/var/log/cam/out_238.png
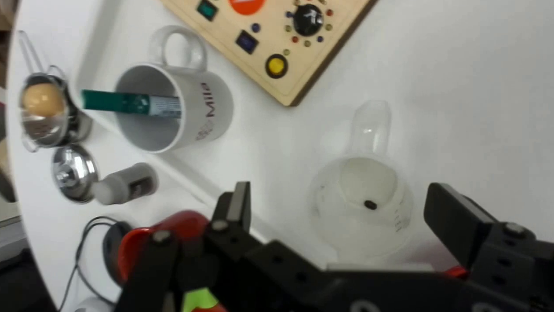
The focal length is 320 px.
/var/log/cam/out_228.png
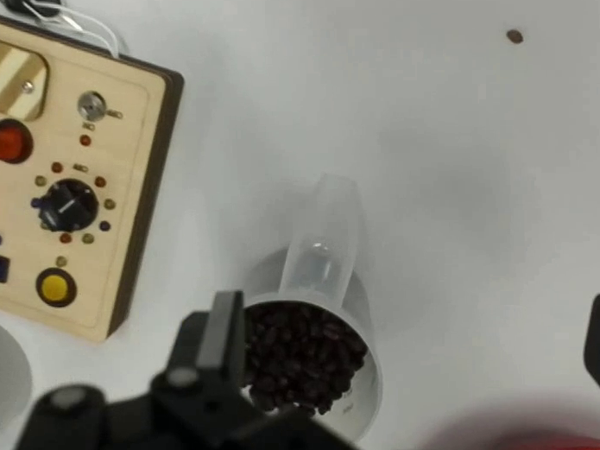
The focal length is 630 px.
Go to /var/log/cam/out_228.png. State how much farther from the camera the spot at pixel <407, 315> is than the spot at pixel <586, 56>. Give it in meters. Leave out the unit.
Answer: 0.048
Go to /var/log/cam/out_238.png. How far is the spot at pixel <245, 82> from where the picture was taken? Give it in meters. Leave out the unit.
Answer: 0.357
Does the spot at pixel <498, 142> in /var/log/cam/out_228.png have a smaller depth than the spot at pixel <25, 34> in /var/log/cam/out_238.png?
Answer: Yep.
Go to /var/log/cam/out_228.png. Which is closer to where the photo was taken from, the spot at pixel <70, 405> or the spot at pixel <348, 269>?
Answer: spot at pixel <70, 405>
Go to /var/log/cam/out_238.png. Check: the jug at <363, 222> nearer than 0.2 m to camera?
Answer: Nope.
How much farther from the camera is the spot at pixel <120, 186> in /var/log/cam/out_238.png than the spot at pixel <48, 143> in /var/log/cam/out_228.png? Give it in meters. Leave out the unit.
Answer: 0.064
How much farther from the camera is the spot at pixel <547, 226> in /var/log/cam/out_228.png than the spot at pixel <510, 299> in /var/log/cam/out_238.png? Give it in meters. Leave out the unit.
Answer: 0.248
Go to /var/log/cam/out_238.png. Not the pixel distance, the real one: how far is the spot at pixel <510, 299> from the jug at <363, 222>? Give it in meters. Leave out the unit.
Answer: 0.265
